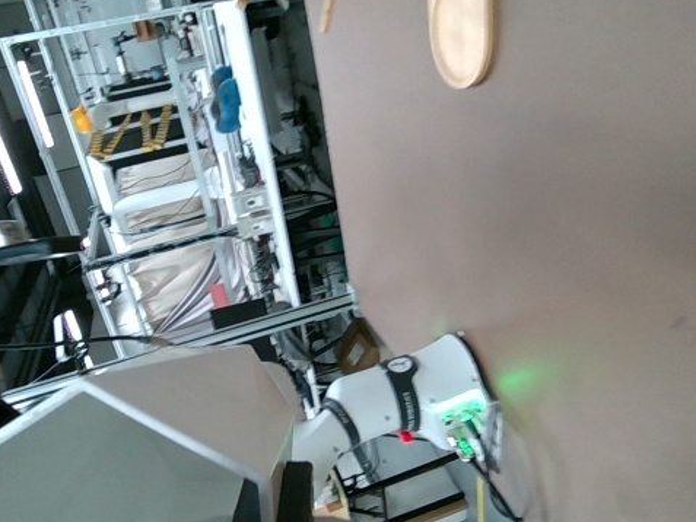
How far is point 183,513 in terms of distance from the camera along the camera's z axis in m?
0.178

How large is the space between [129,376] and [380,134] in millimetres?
1074

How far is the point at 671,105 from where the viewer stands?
473 millimetres

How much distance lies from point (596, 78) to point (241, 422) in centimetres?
52.7

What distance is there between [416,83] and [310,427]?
591mm

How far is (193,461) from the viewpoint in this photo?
0.623 feet

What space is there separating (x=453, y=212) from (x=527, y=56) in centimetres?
32.3

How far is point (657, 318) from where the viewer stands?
0.545 m

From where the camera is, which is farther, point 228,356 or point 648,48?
point 648,48

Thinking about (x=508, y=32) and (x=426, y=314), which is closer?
(x=508, y=32)

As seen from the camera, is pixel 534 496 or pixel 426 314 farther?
pixel 426 314

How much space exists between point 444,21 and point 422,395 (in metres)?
0.597

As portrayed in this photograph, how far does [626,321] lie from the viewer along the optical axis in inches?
23.18

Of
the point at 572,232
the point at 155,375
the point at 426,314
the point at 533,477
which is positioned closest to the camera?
the point at 155,375

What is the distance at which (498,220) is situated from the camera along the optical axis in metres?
0.792

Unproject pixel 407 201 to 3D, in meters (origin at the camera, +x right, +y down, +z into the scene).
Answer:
(0.115, -0.114, 1.109)

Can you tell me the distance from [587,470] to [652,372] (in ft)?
0.731

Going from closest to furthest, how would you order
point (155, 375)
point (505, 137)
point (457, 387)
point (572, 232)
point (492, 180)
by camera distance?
point (155, 375) < point (572, 232) < point (505, 137) < point (492, 180) < point (457, 387)

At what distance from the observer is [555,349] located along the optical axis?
731 millimetres

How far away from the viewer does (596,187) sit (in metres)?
0.584

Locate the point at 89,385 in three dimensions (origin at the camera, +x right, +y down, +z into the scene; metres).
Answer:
(-0.066, 0.032, 0.140)

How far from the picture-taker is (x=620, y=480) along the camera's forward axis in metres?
0.664

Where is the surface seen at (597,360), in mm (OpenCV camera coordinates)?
(282, 114, 650)
